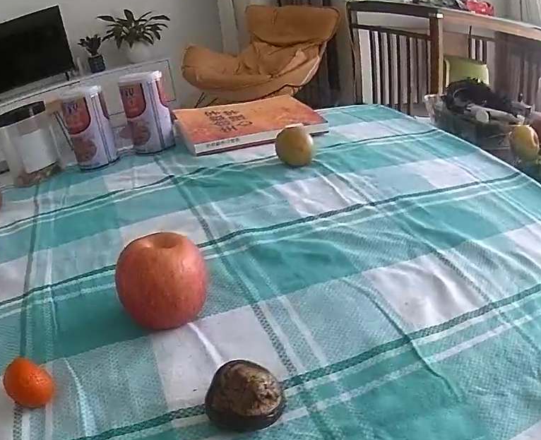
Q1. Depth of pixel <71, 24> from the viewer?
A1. 2.53 m

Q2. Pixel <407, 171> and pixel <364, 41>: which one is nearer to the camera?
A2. pixel <407, 171>

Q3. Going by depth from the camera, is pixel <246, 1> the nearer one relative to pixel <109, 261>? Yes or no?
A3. no

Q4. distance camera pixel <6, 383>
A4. 0.22 m

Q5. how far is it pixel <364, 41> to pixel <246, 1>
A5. 0.80 m

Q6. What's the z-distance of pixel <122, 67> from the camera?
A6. 2.68 m

